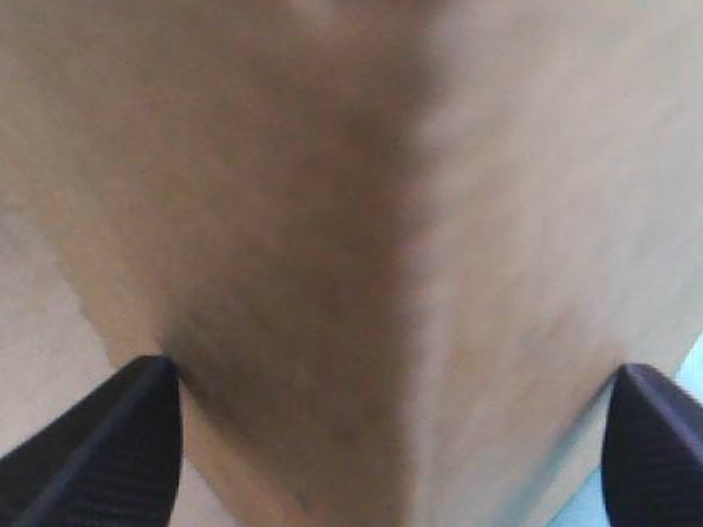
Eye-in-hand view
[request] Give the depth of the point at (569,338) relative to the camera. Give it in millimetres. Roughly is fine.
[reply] 91
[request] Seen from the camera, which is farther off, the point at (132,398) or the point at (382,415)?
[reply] point at (132,398)
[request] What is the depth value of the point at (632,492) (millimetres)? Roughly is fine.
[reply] 110
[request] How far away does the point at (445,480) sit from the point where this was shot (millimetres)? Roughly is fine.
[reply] 91
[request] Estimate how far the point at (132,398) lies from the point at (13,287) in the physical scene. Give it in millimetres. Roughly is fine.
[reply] 147
